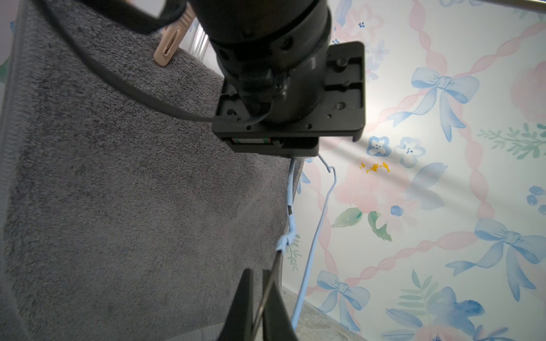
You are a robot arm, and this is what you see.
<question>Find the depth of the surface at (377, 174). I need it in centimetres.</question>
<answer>About 52.9 centimetres</answer>
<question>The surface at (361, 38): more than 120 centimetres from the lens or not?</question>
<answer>No</answer>
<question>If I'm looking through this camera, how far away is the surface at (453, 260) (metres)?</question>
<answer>About 0.492 metres</answer>
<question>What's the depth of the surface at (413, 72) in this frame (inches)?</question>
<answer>About 19.9 inches</answer>
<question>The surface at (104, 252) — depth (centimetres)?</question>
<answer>About 19.9 centimetres</answer>
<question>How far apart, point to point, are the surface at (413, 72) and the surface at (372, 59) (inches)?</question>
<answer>About 4.3 inches</answer>
